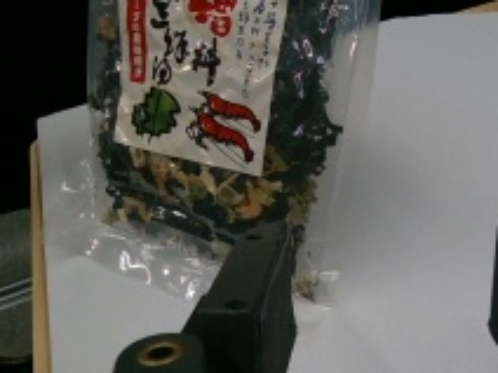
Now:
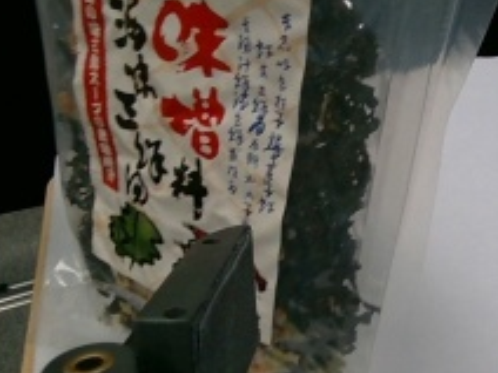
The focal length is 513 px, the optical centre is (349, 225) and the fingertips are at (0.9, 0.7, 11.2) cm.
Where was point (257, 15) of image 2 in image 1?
out of view
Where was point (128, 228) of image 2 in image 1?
[149, 109]
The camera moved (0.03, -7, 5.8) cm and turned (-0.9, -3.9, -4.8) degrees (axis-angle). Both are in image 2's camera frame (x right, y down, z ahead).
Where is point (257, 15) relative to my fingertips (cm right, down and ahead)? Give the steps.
Match in image 1: out of view, so can't triangulate
Depth by eye: about 16.2 cm
Right of the camera = (x - centre x) * depth / focal length = (257 - 349) * 16.2 / 513 = -2.9 cm
Down from the camera = (y - centre y) * depth / focal length = (15 - 225) * 16.2 / 513 = -6.6 cm
From the fingertips = (right, down, depth) - fingertips = (-2.9, -6.6, 16.2) - (0.9, 0.7, 11.2) = (-3.8, -7.3, 5.0) cm
Would closing now pinch that exact spot? no
